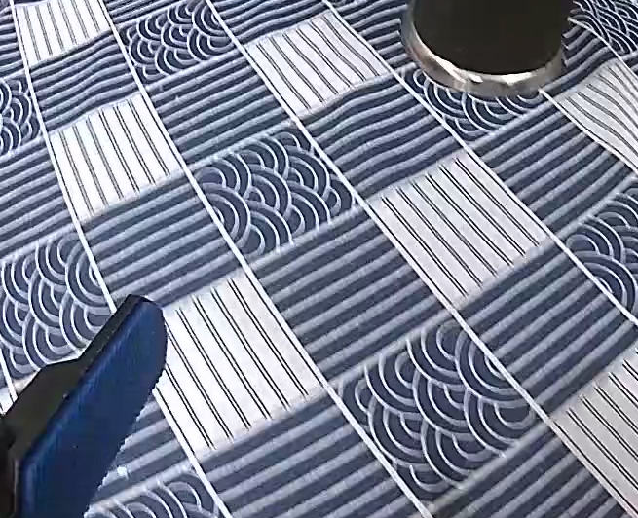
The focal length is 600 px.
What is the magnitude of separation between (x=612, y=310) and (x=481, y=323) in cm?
7.2

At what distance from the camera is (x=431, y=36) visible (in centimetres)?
35.8

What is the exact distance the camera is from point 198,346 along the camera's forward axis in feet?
0.974

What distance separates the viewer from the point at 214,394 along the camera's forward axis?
0.285 m

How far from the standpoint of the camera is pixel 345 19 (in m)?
0.400

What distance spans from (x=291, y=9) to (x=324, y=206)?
6.71 inches

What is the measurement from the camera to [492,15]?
1.035ft

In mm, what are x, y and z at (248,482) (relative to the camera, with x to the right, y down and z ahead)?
(-34, 104, 265)

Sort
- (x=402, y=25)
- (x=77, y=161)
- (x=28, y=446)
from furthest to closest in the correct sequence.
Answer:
(x=402, y=25), (x=77, y=161), (x=28, y=446)

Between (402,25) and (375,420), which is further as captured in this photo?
(402,25)

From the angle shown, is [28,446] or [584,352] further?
[584,352]

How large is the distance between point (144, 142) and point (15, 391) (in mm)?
169

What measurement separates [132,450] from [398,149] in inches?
8.74

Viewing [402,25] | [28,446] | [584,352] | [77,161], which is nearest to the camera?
[28,446]

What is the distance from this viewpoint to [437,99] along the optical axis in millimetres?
362

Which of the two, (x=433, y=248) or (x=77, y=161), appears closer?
(x=433, y=248)

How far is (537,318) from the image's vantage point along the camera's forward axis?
0.960ft

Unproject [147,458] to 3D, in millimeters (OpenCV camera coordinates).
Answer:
(-83, 98, 271)

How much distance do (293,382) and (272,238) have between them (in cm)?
8.0

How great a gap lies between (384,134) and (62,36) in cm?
25.9

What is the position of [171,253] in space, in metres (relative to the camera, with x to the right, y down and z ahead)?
(-0.080, -0.001, 0.321)

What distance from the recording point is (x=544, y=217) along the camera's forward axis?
1.048 feet

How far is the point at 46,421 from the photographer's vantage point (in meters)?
0.081
